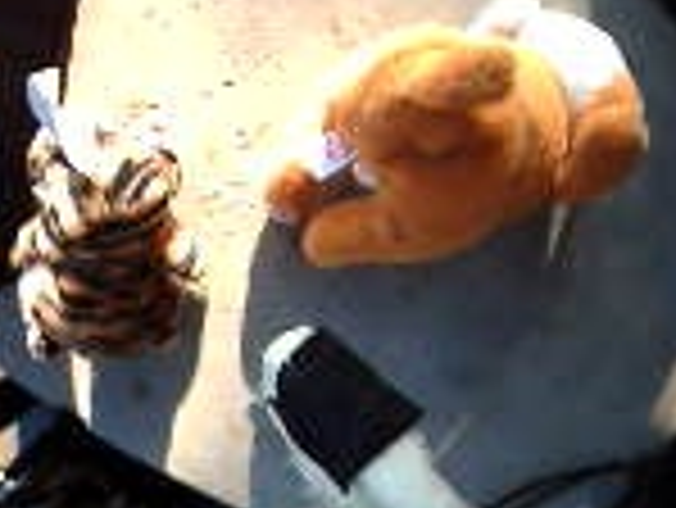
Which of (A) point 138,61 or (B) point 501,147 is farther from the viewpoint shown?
(A) point 138,61

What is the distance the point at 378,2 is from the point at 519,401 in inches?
10.90

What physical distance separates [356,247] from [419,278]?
7.6cm

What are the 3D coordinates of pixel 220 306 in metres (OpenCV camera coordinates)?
(-0.078, 0.035, 0.223)

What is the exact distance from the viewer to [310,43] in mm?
190

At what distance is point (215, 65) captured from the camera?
189 mm

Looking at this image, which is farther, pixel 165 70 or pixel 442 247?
pixel 165 70

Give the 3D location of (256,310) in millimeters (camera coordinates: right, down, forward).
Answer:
(-53, 38, 224)

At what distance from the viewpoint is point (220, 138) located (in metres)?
0.20

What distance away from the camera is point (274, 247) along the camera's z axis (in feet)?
0.70

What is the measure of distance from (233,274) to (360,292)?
0.269 ft

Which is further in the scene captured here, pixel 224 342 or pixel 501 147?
pixel 224 342

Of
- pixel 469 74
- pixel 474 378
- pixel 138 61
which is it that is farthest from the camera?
pixel 474 378

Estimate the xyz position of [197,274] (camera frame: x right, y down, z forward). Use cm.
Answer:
(-8.1, 1.1, 19.1)

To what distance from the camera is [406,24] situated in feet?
0.62

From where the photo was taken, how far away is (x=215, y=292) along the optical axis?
221mm

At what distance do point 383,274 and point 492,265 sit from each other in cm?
6.9

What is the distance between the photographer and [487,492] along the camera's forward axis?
0.27m

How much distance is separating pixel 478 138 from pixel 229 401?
0.24 meters

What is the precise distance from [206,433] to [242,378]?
7.3 cm

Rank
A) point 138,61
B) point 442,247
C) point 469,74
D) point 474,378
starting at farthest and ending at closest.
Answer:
point 474,378, point 138,61, point 442,247, point 469,74

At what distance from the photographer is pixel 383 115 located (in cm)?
11.6

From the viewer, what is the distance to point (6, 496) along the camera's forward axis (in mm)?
272
